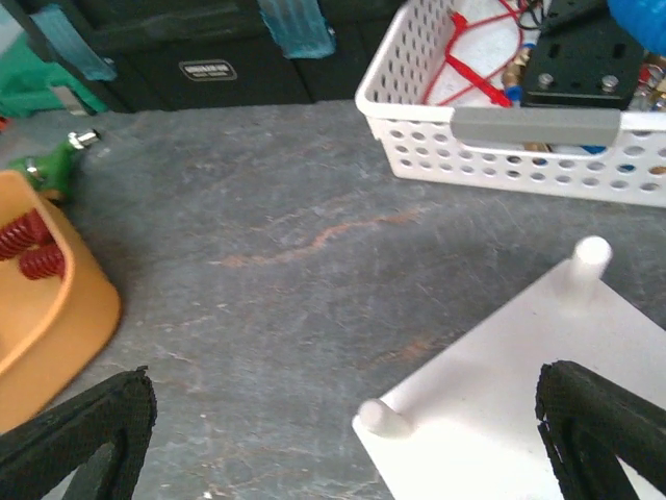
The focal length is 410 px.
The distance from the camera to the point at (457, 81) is 343 mm.
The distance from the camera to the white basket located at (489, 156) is 253 mm.
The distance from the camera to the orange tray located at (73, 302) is 282 mm.
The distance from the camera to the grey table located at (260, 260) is 322 mm.
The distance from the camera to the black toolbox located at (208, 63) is 373 mm.
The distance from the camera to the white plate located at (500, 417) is 204 mm.
